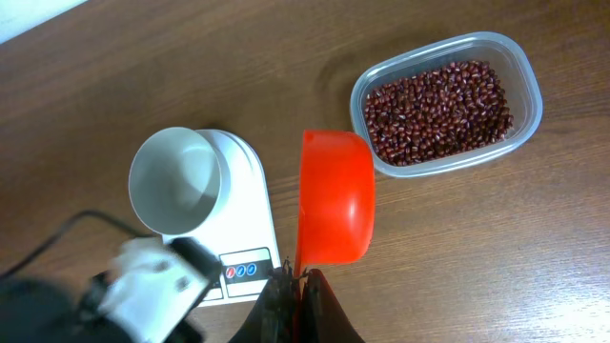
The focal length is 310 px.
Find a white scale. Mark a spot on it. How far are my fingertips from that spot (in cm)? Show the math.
Where the fingertips would meet: pixel (301, 284), depth ≈ 9.5 cm
White scale: pixel (235, 233), depth ≈ 38.0 cm
Ahead = object depth - fingertip depth = 38.0 - 9.5 = 28.5 cm
Right of the fingertips ≈ -8.1 cm
Down from the fingertips ≈ 4.3 cm
Distance = √(ahead² + right² + down²) = √(28.5² + (-8.1)² + 4.3²) = 29.9 cm
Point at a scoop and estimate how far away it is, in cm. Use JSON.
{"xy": [337, 171], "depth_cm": 10.9}
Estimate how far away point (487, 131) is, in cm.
30.4
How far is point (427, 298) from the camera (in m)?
0.340
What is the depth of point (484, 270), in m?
0.328
